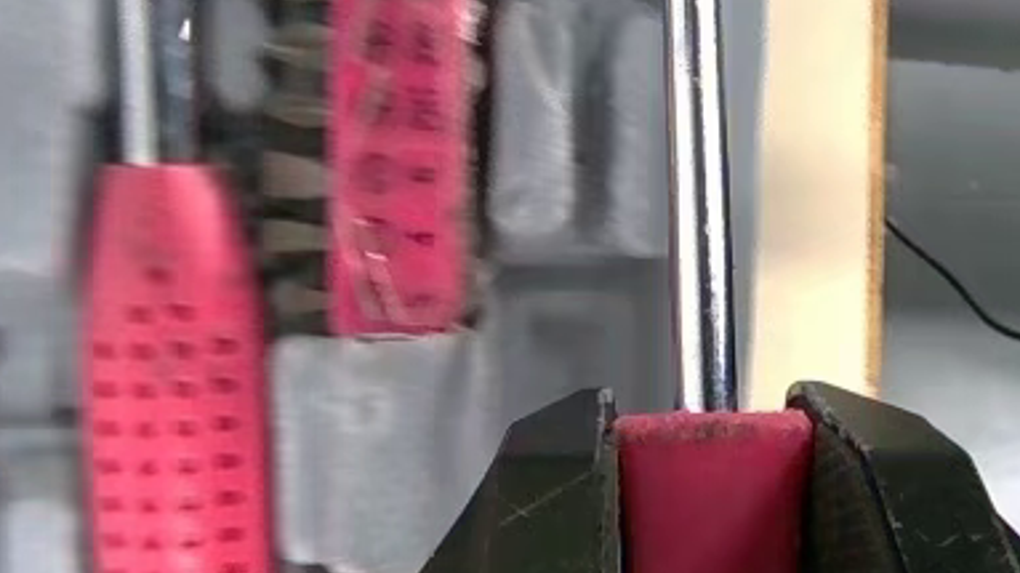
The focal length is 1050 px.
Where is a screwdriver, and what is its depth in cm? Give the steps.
Location: (174, 369)
Edges: (84, 333), (263, 325)
Apparent size = √((263 - 84)² + (333 - 325)²) = 179 px
Actual size ≈ 2.1 cm
Depth = focal length · actual size / apparent size = 1050 · 2.1 / 179 = 12.3 cm
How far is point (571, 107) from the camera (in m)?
0.14
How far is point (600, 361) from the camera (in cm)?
14.2
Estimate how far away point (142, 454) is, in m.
0.13
